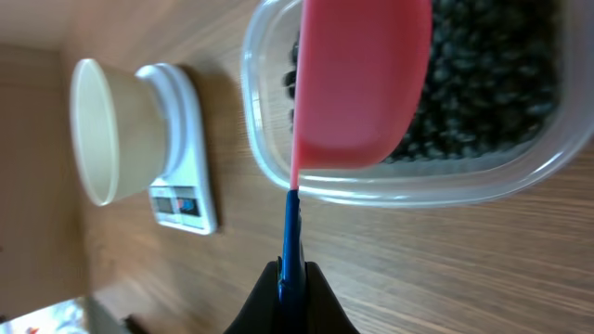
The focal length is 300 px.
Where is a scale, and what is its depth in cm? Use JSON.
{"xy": [182, 202], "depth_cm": 39.0}
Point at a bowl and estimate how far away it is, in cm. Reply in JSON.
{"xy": [446, 182], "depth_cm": 11.9}
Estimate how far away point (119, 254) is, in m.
0.692
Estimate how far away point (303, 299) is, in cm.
7.1
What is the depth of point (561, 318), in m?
0.153
